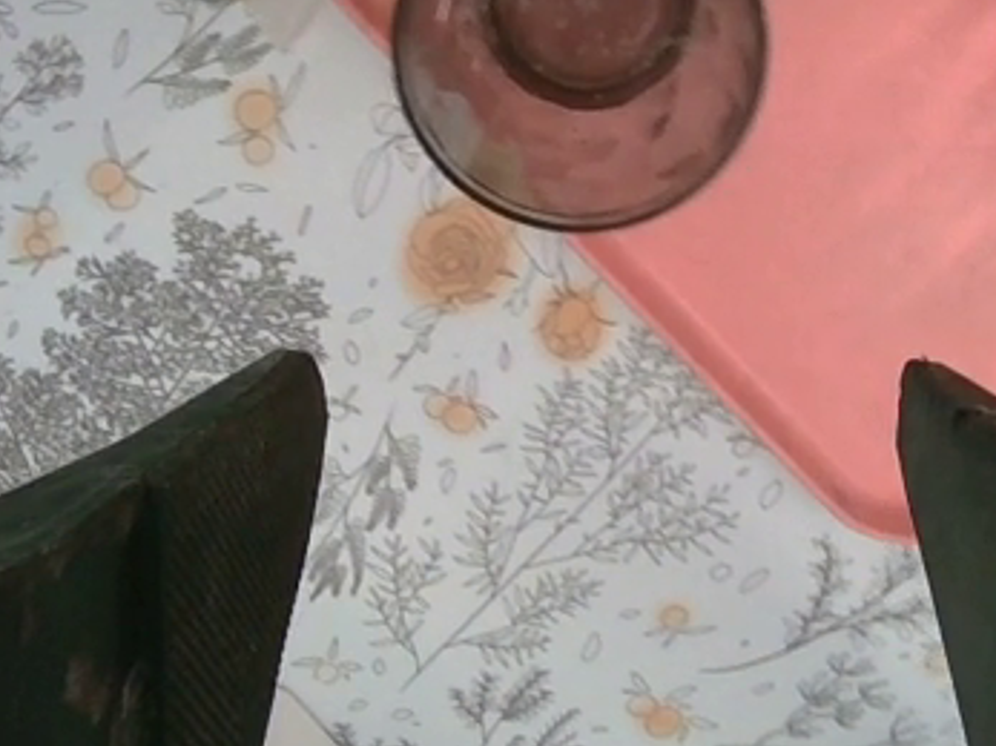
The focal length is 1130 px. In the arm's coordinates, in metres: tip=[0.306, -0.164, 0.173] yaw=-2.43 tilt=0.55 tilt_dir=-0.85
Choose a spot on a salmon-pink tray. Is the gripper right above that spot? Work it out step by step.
Salmon-pink tray: at (911, 208)
Where the gripper would land: (615, 193)
Gap right in the picture ≈ 0.081 m
Gap up in the picture ≈ -0.025 m
Picture right, in the arm's axes = (cos(yaw), sin(yaw)) = (cos(-2.43), sin(-2.43)) = (-0.757, -0.653)
Picture up, in the arm's axes = (-sin(yaw), cos(yaw)) = (0.653, -0.757)
Move = gap right × picture right + gap up × picture up = 0.081 × (-0.757, -0.653) + (-0.025) × (0.653, -0.757) = (-0.078, -0.034) m
Goal = tip + move = (0.306, -0.164) + (-0.078, -0.034) = (0.228, -0.198) m
Length of the move = √((-0.078)² + (-0.034)²) = 0.085 m
Lined up (within 0.02 m)? 0.085 ≥ 0.02, so no
